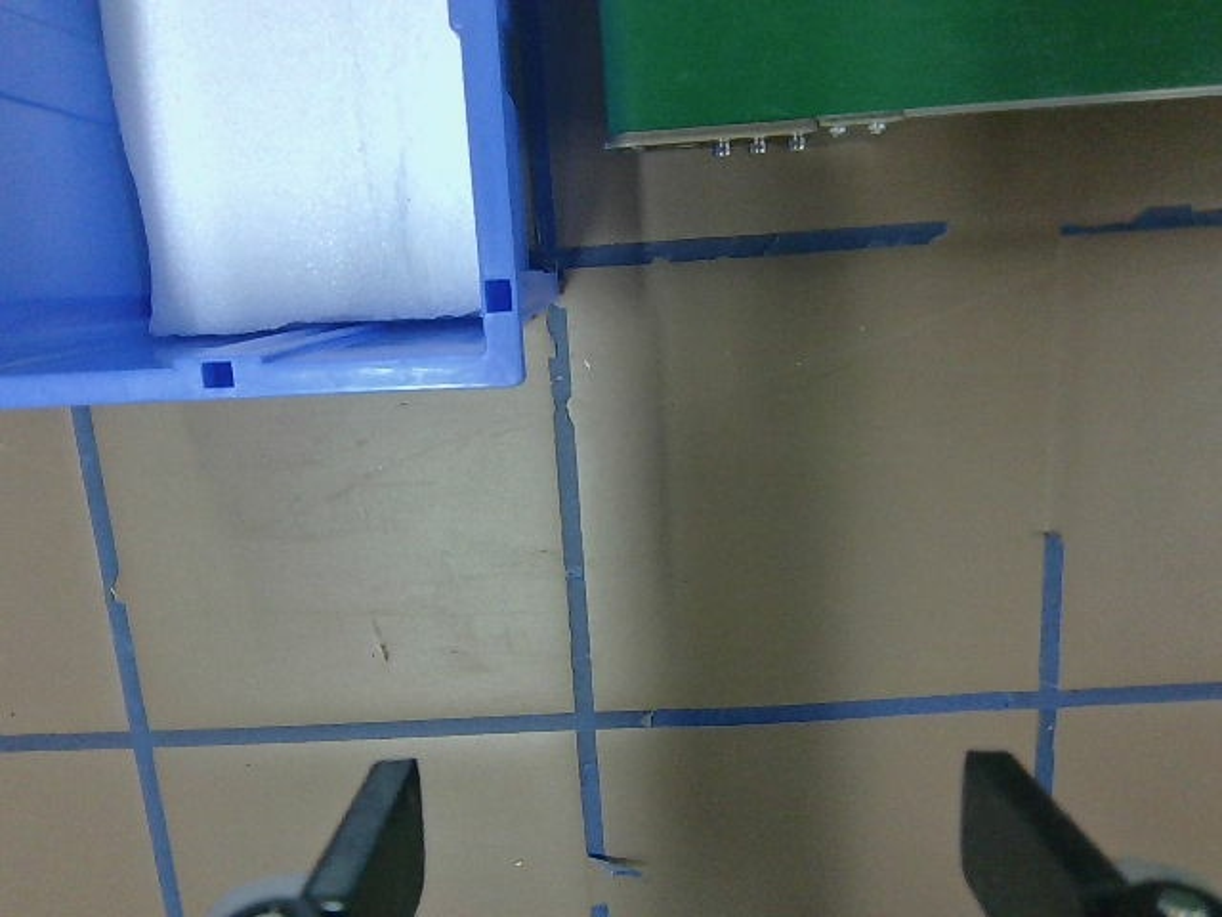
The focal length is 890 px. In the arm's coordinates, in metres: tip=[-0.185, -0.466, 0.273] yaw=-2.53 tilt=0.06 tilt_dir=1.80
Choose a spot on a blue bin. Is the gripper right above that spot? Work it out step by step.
Blue bin: at (79, 344)
Where the gripper would land: (657, 482)
Gap right in the picture: about -0.233 m
Gap up in the picture: about 0.075 m
Picture right, in the arm's axes = (cos(yaw), sin(yaw)) = (cos(-2.53), sin(-2.53)) = (-0.819, -0.574)
Picture up, in the arm's axes = (-sin(yaw), cos(yaw)) = (0.574, -0.819)
Move = gap right * picture right + gap up * picture up = -0.233 * (-0.819, -0.574) + 0.075 * (0.574, -0.819) = (0.234, 0.072) m
New position = tip + move = (-0.185, -0.466) + (0.234, 0.072) = (0.049, -0.394) m
Distance to move = sqrt(0.234^2 + 0.072^2) = 0.245 m
Lined up (within 0.02 m)? 0.245 >= 0.02, so no
